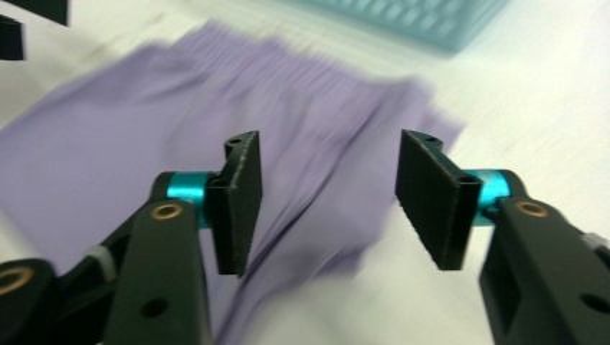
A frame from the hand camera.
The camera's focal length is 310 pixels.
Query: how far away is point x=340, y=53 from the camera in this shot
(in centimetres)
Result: approx. 25.8cm
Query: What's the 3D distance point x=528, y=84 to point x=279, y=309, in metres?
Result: approx. 0.231m
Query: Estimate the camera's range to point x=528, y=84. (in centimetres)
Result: approx. 22.5cm
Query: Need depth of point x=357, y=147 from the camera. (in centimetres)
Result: approx. 19.3cm
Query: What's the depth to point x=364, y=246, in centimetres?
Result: approx. 15.1cm
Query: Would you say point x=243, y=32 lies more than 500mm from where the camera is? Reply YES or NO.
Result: NO
